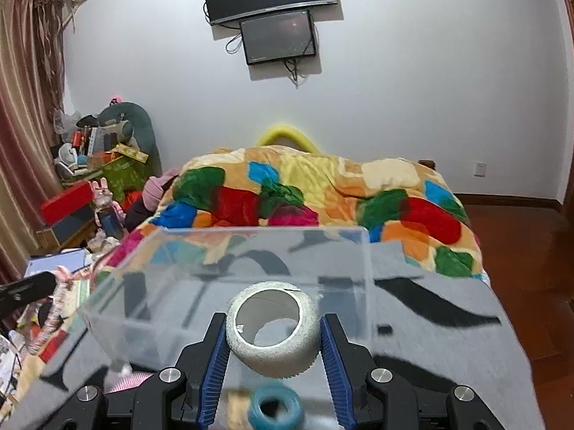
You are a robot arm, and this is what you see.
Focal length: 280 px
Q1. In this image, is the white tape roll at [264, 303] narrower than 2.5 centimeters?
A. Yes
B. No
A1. B.

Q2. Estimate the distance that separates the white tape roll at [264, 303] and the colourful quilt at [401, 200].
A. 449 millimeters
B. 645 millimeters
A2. B.

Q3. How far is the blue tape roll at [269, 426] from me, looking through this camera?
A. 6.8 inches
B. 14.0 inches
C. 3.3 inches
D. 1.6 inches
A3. A.

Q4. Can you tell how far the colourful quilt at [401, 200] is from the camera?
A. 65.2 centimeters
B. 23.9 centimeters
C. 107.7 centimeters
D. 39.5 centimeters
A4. A.

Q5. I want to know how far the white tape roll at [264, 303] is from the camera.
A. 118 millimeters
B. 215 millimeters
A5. A.

